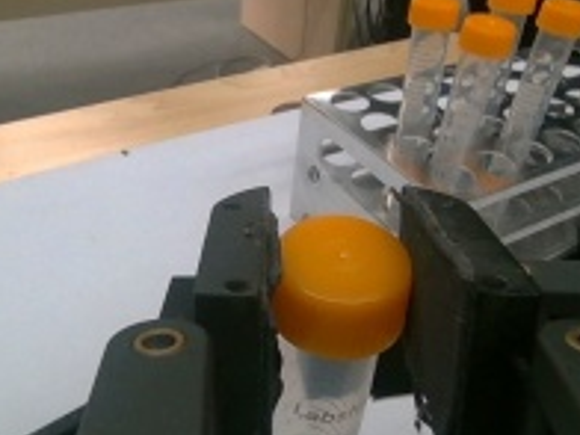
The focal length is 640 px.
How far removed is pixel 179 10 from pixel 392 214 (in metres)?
2.40

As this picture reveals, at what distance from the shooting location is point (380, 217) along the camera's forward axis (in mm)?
290

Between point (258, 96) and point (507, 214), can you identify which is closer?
point (507, 214)

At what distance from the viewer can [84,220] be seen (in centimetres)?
33.9

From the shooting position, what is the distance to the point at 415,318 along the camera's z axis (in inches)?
3.76

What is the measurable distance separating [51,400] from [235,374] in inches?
7.82

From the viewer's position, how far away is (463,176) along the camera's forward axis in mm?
270

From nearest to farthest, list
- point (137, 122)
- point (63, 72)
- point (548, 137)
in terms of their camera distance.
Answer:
point (548, 137) < point (137, 122) < point (63, 72)

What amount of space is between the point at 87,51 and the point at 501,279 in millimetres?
2230

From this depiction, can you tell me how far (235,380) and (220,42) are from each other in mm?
2299

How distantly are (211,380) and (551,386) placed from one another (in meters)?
0.04

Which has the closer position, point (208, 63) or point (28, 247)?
point (28, 247)

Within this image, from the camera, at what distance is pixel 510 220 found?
285 millimetres

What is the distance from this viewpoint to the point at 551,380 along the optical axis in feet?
0.22

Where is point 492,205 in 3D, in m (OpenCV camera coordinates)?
(0.084, -0.005, 0.269)

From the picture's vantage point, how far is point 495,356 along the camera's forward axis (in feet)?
0.26

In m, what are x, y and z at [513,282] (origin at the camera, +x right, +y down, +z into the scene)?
(0.027, 0.008, 0.079)

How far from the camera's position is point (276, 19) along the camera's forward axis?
2186mm

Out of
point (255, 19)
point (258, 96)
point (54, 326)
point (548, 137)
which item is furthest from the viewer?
point (255, 19)

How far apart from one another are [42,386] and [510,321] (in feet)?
0.74

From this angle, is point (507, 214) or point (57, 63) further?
point (57, 63)

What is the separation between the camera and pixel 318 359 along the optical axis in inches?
3.69

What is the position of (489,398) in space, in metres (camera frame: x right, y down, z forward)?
(0.025, 0.023, 0.081)
